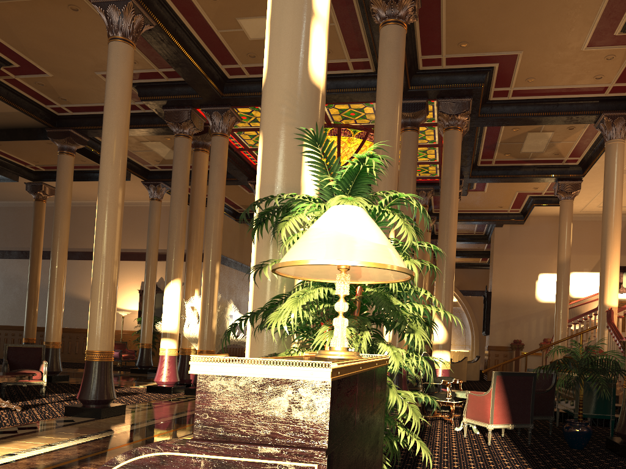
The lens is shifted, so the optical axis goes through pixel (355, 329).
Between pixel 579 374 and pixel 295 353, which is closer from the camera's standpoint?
pixel 295 353

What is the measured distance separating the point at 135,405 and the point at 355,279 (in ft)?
26.2

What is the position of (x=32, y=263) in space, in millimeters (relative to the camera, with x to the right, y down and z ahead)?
(-10346, -2099, 16987)

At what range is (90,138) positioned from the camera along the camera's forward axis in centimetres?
1361

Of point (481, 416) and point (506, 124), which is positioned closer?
point (481, 416)

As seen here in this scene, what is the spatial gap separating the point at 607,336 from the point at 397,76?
21.4 ft

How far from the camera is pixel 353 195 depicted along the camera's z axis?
2.40m

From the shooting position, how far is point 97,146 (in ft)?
45.8

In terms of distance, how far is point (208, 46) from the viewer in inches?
362

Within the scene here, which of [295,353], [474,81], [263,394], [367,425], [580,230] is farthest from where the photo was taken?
[580,230]

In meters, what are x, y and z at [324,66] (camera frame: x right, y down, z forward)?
(-0.19, -1.43, 2.90)

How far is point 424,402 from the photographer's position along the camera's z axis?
8393 millimetres

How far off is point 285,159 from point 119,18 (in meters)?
6.63

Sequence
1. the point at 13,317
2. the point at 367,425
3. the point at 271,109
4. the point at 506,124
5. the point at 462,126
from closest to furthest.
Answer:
the point at 367,425 < the point at 271,109 < the point at 462,126 < the point at 506,124 < the point at 13,317

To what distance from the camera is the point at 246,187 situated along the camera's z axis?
17550mm

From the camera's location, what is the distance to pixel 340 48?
9.07 meters

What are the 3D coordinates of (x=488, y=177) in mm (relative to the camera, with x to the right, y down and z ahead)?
(3629, -4182, 14636)

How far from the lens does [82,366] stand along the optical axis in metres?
18.3

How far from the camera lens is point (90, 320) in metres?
7.46

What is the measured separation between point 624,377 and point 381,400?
5.77m

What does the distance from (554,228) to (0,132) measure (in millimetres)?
17811

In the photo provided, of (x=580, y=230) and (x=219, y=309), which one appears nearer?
(x=219, y=309)

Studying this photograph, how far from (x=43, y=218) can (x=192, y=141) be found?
8273 mm
